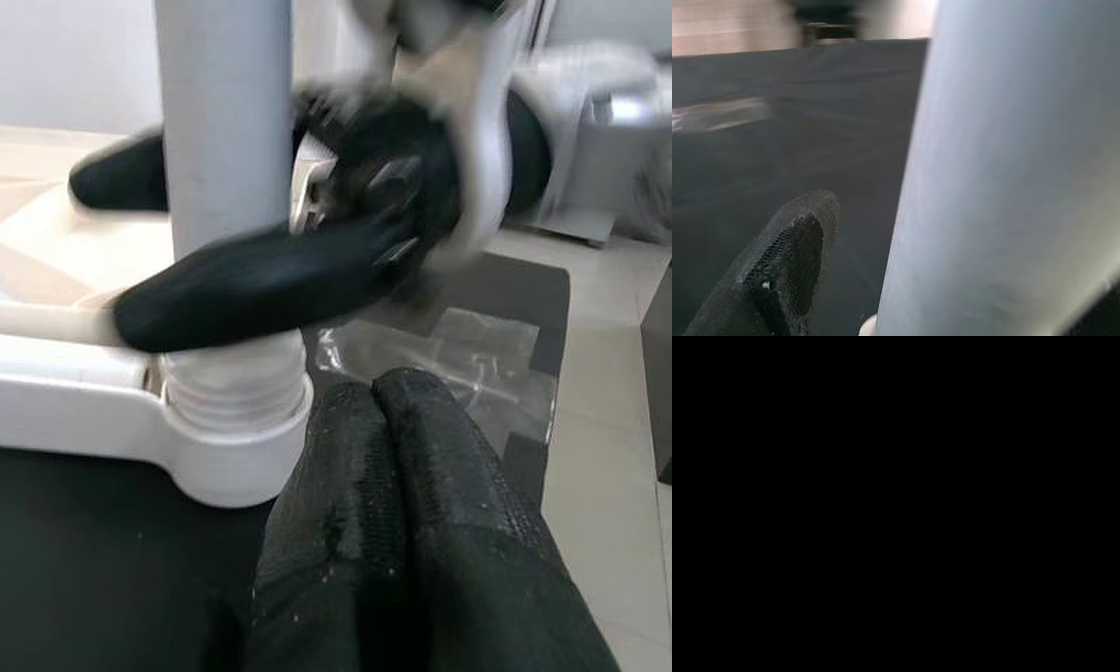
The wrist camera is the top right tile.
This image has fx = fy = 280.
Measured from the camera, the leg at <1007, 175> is 0.05 m away.
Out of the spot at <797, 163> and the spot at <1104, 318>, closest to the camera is the spot at <1104, 318>.
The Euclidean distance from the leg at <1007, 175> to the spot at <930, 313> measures 0.04 m.
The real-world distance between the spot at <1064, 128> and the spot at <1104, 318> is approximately 0.04 m.
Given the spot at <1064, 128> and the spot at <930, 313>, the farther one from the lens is the spot at <930, 313>.
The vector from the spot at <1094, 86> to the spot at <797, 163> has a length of 0.29 m.
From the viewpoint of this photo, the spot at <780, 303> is 0.06 m away.
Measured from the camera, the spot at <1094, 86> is 0.06 m away.
